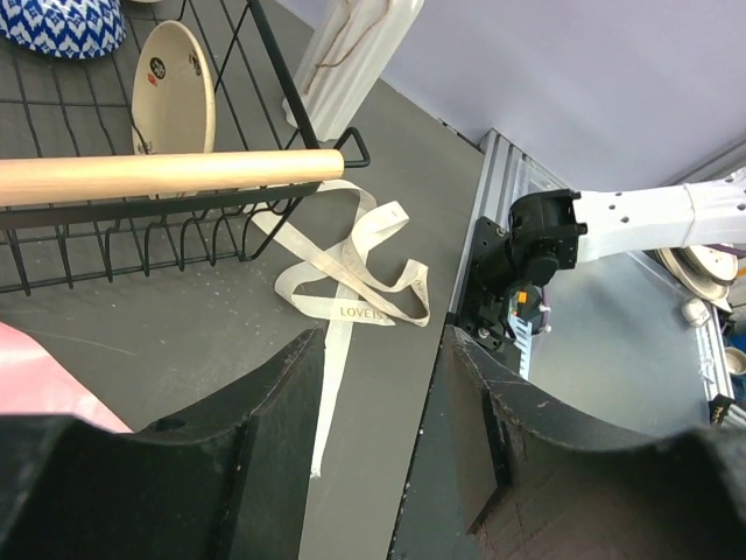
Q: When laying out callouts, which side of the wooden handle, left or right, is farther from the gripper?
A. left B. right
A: A
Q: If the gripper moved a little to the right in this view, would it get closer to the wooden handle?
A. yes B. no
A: B
